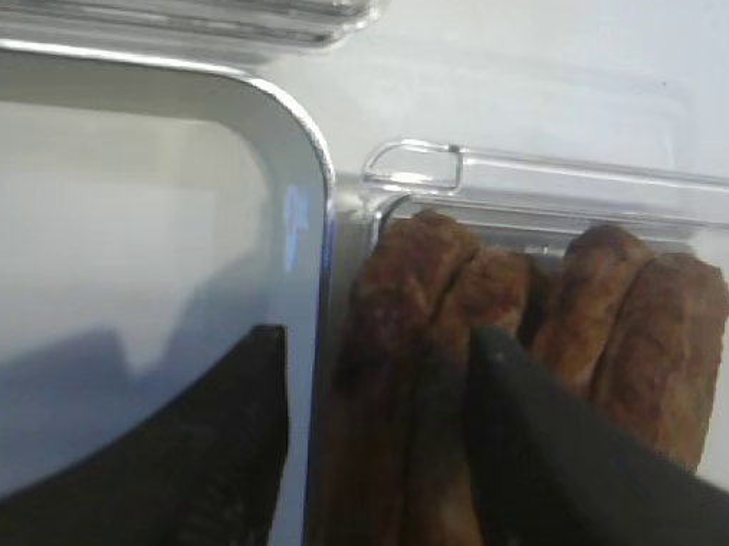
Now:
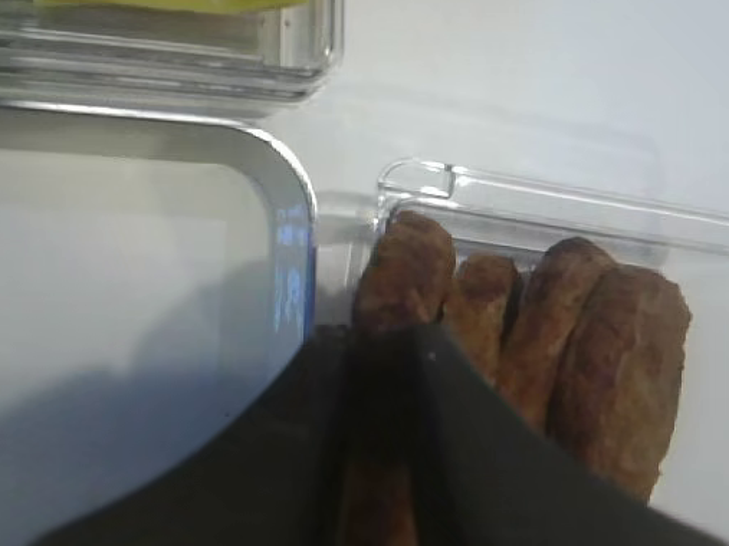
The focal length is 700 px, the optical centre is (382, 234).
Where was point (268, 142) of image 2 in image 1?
[273, 96]
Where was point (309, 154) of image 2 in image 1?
[319, 111]
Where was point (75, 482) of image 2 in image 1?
hidden
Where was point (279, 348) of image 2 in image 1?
hidden
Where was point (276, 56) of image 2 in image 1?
out of view
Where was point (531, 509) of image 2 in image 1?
on the gripper
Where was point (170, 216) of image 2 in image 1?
[146, 185]
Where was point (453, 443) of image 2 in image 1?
on the gripper
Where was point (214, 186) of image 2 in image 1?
[202, 148]
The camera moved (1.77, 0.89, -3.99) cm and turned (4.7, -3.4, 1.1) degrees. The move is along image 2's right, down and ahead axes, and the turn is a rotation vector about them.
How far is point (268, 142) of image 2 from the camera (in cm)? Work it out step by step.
In image 1: (273, 96)
Lens distortion: small
With the camera's turn undone = (273, 96) rotated by (-4.7, 3.4, -1.1) degrees = (314, 157)
Parallax in x = 314 - 268 = 46 px
Pixels from centre = 314 - 382 = -68 px
Depth = (focal length * move right - pixels from centre * move ahead) / parallax = (700 * 1.77 - (-68) * (-3.99)) / 46 = (1239 - 271.32) / 46 = 967.68 / 46 = 21.0 cm
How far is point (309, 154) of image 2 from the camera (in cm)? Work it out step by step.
In image 1: (319, 111)
Lens distortion: small
With the camera's turn undone = (319, 111) rotated by (-4.7, 3.4, -1.1) degrees = (359, 171)
Parallax in x = 359 - 309 = 50 px
Pixels from centre = 359 - 382 = -23 px
Depth = (focal length * move right - pixels from centre * move ahead) / parallax = (700 * 1.77 - (-23) * (-3.99)) / 50 = (1239 - 91.77) / 50 = 1147.23 / 50 = 22.9 cm
